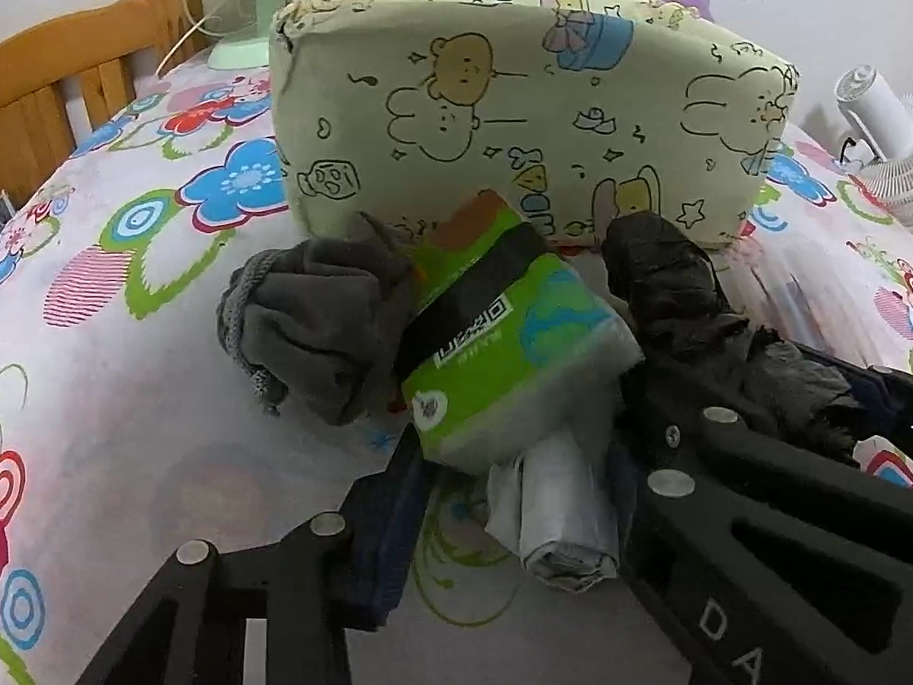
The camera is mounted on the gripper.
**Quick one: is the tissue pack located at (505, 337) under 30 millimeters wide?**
Nope

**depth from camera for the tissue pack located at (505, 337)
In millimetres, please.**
107

